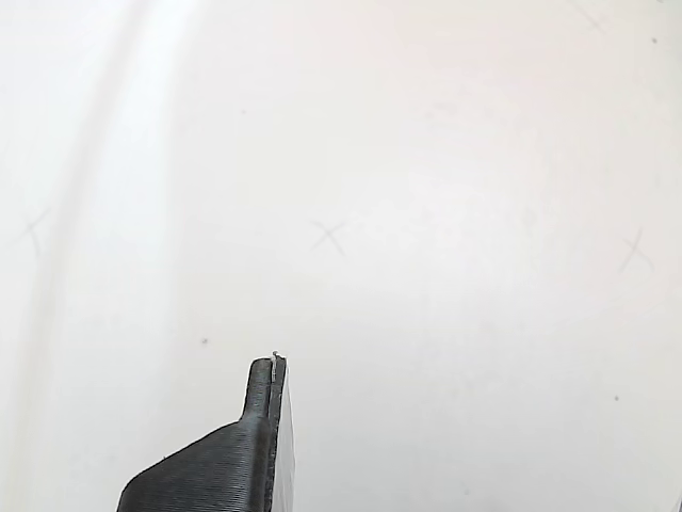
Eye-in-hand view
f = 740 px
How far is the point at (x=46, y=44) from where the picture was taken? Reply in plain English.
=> Maybe 0.266 meters.
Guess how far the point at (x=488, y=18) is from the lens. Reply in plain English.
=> 0.279 meters, roughly.
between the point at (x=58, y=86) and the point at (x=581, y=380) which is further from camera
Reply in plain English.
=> The point at (x=58, y=86) is the more distant one.
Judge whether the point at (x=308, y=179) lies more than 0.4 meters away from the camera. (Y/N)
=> N.
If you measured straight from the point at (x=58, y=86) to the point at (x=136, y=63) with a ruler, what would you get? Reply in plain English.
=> Looks like 0.034 meters.
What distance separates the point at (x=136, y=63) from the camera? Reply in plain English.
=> 0.262 meters or so.
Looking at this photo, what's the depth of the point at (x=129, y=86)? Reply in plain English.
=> It's roughly 0.257 meters from the lens.
